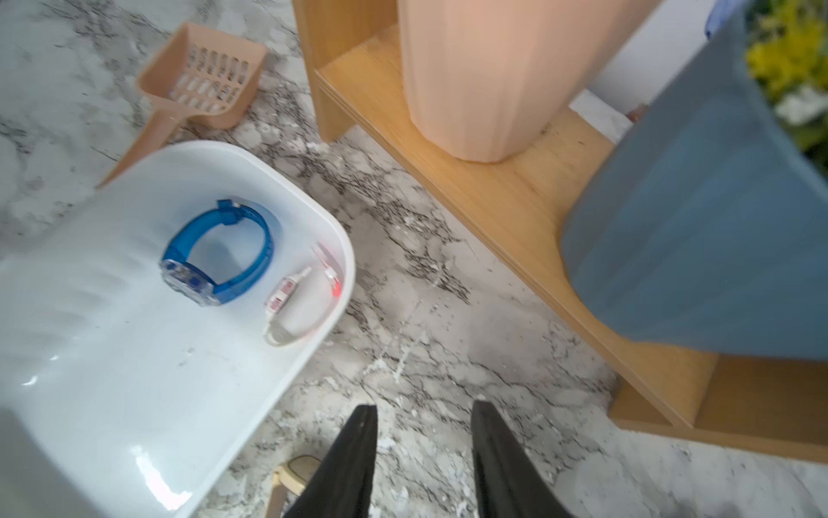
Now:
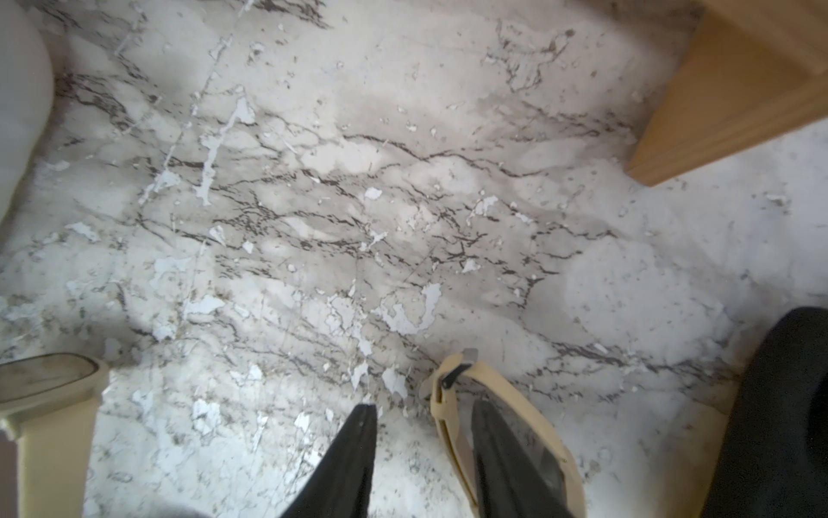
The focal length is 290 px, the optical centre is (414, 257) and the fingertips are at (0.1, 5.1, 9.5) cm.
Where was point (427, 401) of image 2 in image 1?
out of view
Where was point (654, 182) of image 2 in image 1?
[622, 428]
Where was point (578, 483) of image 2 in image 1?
out of view
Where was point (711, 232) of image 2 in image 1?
[652, 462]
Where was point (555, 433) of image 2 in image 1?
out of view
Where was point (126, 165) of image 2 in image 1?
[361, 351]
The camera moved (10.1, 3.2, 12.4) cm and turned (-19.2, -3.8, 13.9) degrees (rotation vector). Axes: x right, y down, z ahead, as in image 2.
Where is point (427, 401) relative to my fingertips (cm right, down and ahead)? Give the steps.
Match in image 1: out of view, so can't triangulate
Depth by eye ~ 12.0 cm
Right of the camera ~ 0.5 cm
Down from the camera ~ 5.6 cm
From the fingertips = (right, down, depth) - fingertips = (0.5, 5.6, 12.0) - (0.1, 5.1, 9.5) = (0.4, 0.5, 2.5) cm
Between the fingers? no
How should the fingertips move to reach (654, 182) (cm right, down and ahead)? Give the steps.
Match in image 1: (622, 428)
Lens distortion: small, but non-square pixels can throw off triangulation
Depth by eye ~ 12.2 cm
Right of the camera ~ 10.1 cm
Down from the camera ~ -2.9 cm
From the fingertips = (right, down, depth) - fingertips = (10.1, -2.9, 12.2) - (0.1, 5.1, 9.5) = (10.0, -8.0, 2.7) cm
Between the fingers? no
